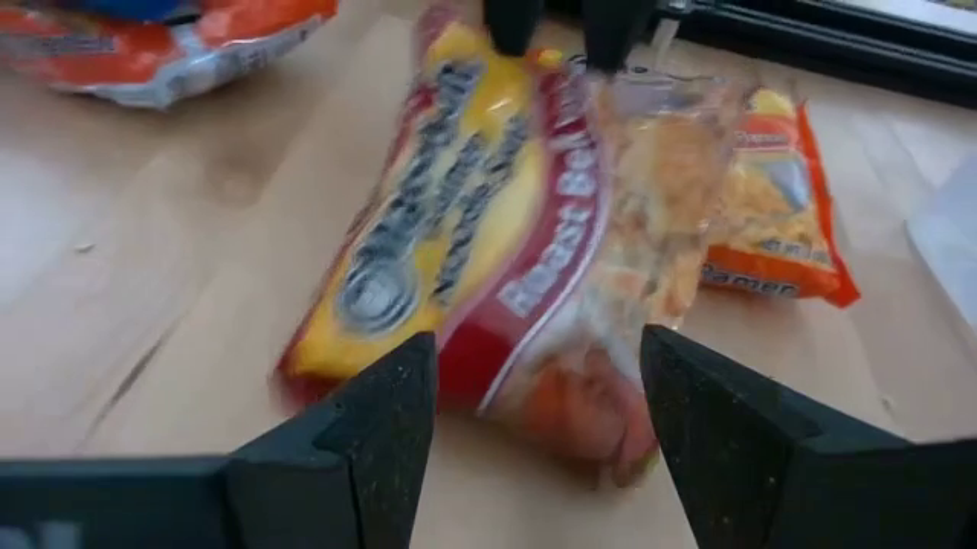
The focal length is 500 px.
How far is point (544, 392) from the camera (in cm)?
12.7
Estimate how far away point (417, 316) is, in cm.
12.9
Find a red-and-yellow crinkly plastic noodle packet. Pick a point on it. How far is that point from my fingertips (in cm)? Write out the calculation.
Where the fingertips would meet: pixel (538, 360), depth ≈ 10.9 cm
Red-and-yellow crinkly plastic noodle packet: pixel (524, 249), depth ≈ 13.3 cm
Ahead = object depth - fingertip depth = 13.3 - 10.9 = 2.4 cm
Right of the fingertips ≈ -0.1 cm
Down from the fingertips ≈ -2.6 cm
Straight-line distance = sqrt(ahead^2 + right^2 + down^2) = sqrt(2.4^2 + (-0.1)^2 + (-2.6)^2) = 3.5 cm
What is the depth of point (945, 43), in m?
0.331
